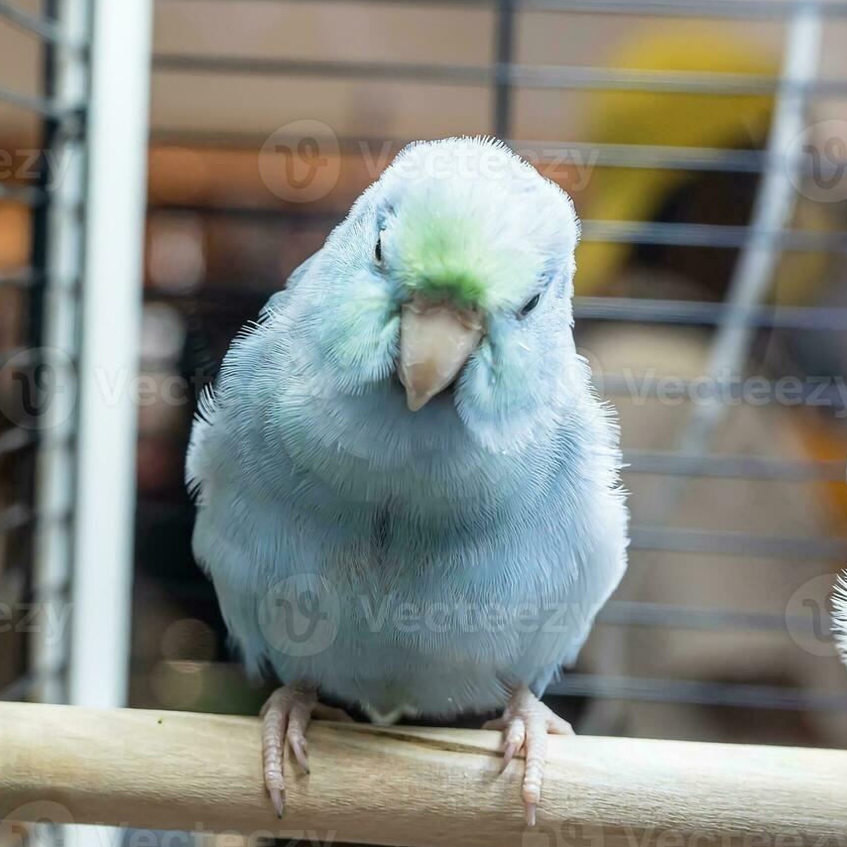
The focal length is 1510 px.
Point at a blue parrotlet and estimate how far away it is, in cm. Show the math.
Position in the image: (414, 464)
Edges: (280, 814), (460, 138)
Size in pixels = sqrt((460 - 280)^2 + (814 - 138)^2) = 700 px
Real size: about 8.8 cm
Depth = focal length * real size / size in pixels = 1510 * 8.8 / 700 = 19.0 cm
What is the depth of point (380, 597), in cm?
19.1
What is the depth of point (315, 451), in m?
0.185
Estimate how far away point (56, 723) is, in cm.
18.9
